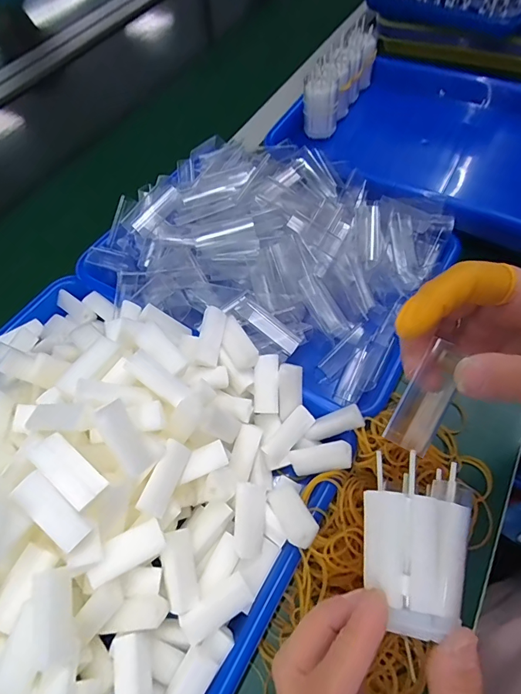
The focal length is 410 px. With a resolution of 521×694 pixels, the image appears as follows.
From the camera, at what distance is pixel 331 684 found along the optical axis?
0.157m

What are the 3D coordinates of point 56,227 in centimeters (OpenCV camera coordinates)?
(-84.1, -49.5, 168.8)

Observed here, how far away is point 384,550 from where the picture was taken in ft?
0.588

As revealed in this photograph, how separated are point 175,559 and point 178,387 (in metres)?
0.108

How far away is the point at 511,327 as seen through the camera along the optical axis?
0.205 metres

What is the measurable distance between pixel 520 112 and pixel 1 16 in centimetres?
189.0

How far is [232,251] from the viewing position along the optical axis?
0.369m

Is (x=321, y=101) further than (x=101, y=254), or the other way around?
(x=321, y=101)

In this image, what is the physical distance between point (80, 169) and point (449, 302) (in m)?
1.850

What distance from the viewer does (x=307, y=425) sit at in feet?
1.046

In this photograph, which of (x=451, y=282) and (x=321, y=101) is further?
(x=321, y=101)

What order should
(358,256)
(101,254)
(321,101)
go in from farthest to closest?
(321,101), (101,254), (358,256)

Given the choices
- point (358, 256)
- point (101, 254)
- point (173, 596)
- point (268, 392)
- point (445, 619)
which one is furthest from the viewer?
point (101, 254)

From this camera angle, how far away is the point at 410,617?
0.164 metres

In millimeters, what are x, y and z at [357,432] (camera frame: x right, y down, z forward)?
(73, 65, 309)

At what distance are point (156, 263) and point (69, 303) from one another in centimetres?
9.4

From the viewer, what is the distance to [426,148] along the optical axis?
51.7 cm

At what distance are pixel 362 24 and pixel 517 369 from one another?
0.552m

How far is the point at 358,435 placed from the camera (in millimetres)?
308

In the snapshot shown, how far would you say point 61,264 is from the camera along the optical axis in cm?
174.9

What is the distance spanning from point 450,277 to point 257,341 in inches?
7.95

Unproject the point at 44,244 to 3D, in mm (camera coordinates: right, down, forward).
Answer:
(-893, -426, 1694)

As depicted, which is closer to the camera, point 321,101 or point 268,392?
point 268,392
